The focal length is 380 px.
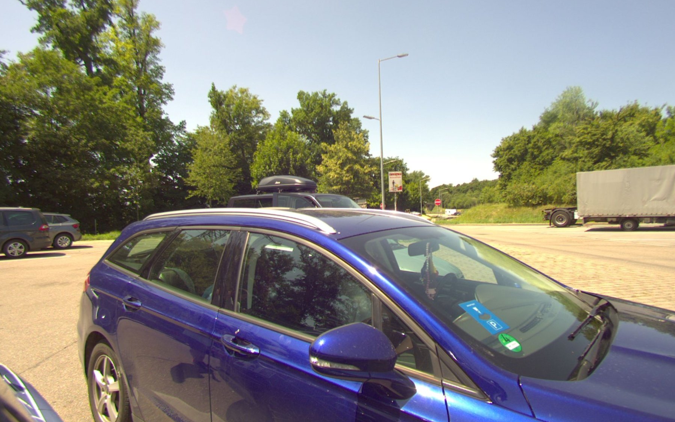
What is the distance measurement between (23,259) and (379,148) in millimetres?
20861

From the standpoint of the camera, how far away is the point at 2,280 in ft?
27.0

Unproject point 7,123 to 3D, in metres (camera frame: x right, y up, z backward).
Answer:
(-21.80, 5.63, -24.03)

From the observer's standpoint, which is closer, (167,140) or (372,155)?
(372,155)

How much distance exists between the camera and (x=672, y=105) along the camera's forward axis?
37.7 m

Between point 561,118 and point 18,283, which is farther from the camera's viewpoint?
point 561,118

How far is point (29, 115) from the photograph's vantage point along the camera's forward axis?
24.1m

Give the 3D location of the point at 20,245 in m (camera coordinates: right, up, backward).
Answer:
(-10.80, -1.12, -12.42)

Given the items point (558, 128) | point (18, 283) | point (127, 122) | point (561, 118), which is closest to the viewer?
point (18, 283)

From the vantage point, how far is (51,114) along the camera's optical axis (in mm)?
26523

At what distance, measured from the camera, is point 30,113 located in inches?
1018

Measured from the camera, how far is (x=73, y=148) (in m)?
28.1

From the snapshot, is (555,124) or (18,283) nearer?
(18,283)

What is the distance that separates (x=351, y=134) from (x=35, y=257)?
721 inches

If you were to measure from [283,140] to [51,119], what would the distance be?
61.4 feet

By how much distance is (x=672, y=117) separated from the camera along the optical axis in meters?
38.1

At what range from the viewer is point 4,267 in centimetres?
1032

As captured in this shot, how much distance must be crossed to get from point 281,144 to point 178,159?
12.7 meters

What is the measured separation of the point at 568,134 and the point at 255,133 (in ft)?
128

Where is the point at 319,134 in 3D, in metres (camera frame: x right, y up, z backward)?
(-3.49, 14.13, -70.56)

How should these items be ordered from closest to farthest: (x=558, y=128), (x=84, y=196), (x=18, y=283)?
(x=18, y=283) → (x=84, y=196) → (x=558, y=128)

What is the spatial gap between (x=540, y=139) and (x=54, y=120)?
49.6 meters

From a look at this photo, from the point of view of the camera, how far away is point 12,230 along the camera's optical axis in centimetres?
1227
